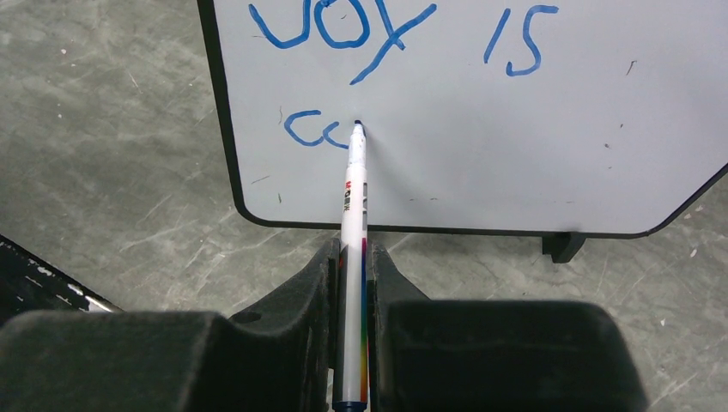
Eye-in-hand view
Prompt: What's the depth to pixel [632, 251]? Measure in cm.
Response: Approx. 30.8 cm.

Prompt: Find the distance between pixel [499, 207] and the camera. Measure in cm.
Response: Approx. 23.7 cm.

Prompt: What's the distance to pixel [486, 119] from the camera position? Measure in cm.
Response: Approx. 18.6 cm.

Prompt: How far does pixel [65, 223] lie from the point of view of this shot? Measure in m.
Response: Approx. 0.240 m.

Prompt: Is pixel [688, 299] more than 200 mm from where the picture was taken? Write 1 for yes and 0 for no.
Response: 1

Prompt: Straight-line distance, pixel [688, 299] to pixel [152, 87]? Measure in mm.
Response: Approx. 456 mm.

